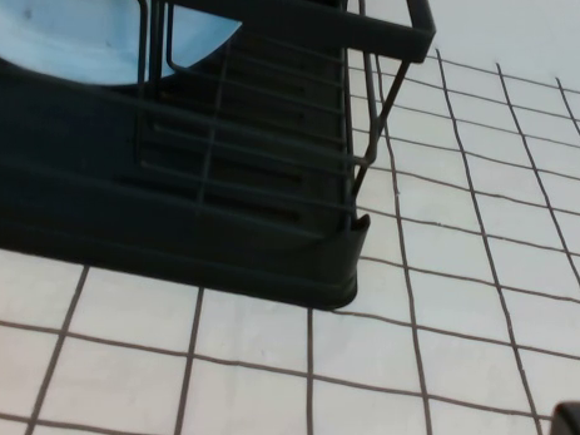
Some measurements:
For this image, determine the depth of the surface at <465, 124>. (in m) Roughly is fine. 0.46m.
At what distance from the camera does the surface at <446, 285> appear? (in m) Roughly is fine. 0.34m.
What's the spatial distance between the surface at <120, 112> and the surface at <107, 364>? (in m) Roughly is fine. 0.14m.
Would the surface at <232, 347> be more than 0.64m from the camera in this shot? No.
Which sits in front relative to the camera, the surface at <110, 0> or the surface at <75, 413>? The surface at <75, 413>.
